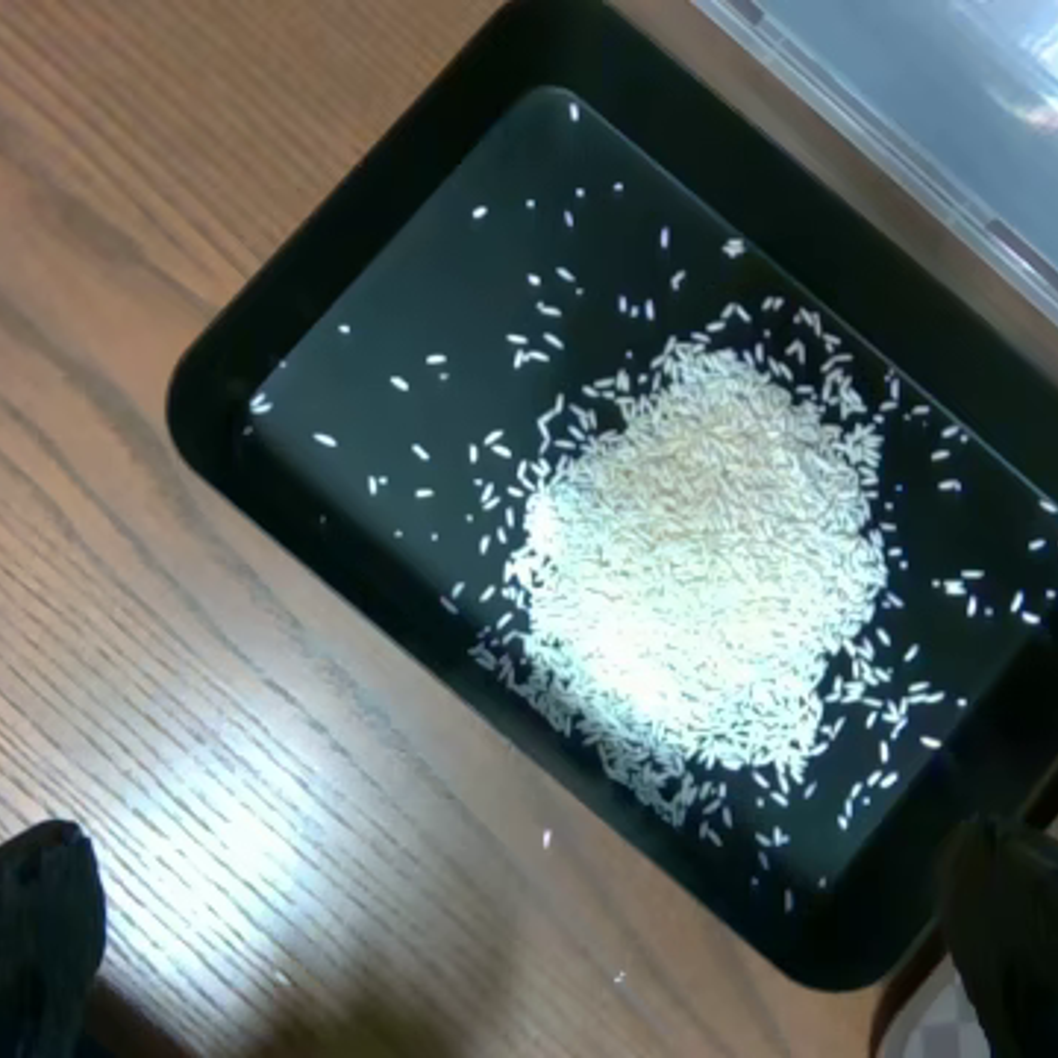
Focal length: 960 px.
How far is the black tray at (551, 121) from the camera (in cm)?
29.4
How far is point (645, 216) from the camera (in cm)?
32.2
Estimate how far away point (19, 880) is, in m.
0.08
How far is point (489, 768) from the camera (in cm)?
30.8
